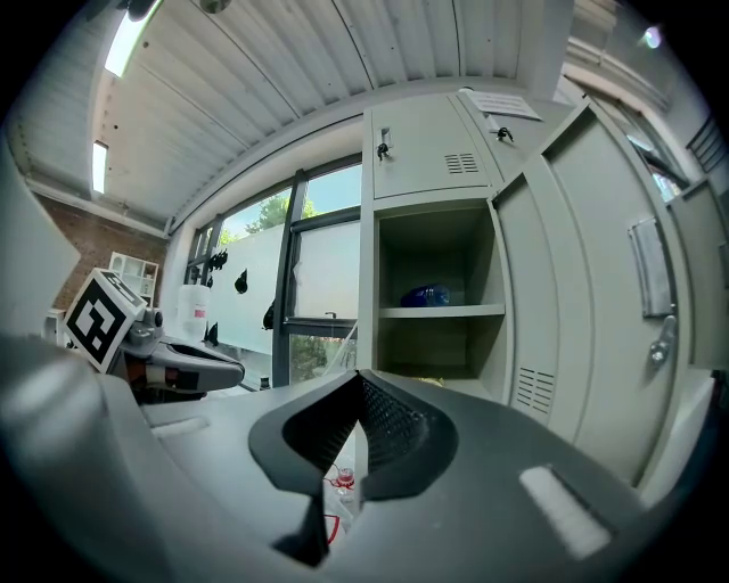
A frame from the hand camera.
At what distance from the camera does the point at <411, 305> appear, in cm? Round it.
49 cm
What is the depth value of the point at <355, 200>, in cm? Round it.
128 cm
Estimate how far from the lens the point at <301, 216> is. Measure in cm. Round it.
146 cm
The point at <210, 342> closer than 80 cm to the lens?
Nope
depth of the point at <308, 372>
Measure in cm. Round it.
117 cm
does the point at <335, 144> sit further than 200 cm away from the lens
Nope
